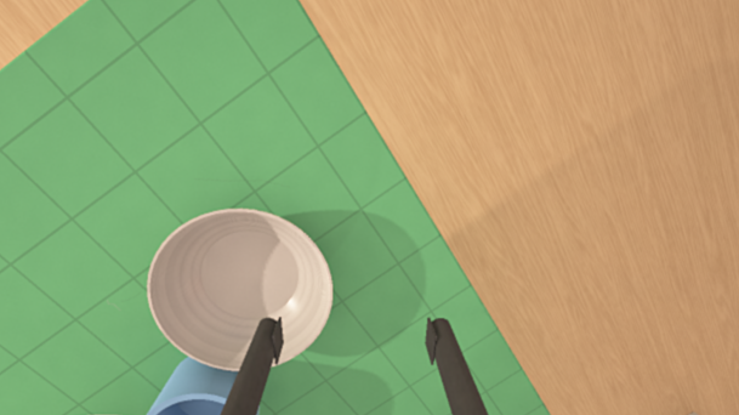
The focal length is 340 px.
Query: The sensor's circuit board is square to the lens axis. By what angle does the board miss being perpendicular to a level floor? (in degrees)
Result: 74 degrees
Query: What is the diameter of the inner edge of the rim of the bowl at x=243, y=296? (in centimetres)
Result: 10.3 cm
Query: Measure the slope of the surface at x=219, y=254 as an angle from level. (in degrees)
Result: 0 degrees
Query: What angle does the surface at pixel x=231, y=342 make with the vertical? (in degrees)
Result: 37 degrees
